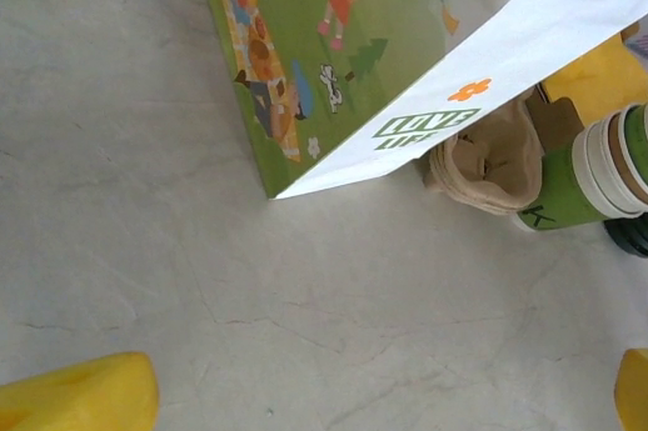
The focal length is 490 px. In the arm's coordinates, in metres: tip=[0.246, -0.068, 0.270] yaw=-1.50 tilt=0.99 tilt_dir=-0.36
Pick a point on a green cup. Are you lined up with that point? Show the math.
Green cup: pixel (639, 146)
Going straight down, the gripper lands at: (156, 394)
Gap right in the image ≈ 0.286 m
Gap up in the image ≈ 0.168 m
Image right, in the arm's axes = (cos(yaw), sin(yaw)) = (cos(-1.50), sin(-1.50)) = (0.071, -0.997)
Image up, in the arm's axes = (-sin(yaw), cos(yaw)) = (0.997, 0.071)
Move = gap right × image right + gap up × image up = 0.286 × (0.071, -0.997) + 0.168 × (0.997, 0.071) = (0.188, -0.273) m
Target = tip + move = (0.246, -0.068) + (0.188, -0.273) = (0.434, -0.341) m
Length of the move = √(0.188² + (-0.273)²) = 0.331 m
Lined up (within 0.02 m)? 0.331 ≥ 0.02, so no
